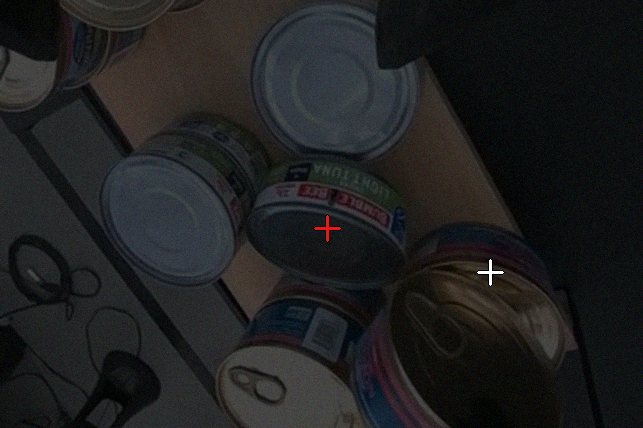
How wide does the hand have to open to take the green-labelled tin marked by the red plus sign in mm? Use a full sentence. Width-wise, the green-labelled tin marked by the red plus sign comes in at 78 millimeters.
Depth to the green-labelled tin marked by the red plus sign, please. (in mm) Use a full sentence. The camera depth at the green-labelled tin marked by the red plus sign is 267 millimeters.
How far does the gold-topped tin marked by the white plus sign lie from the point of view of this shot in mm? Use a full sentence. From the viewpoint of this photo, the gold-topped tin marked by the white plus sign is 263 millimeters away.
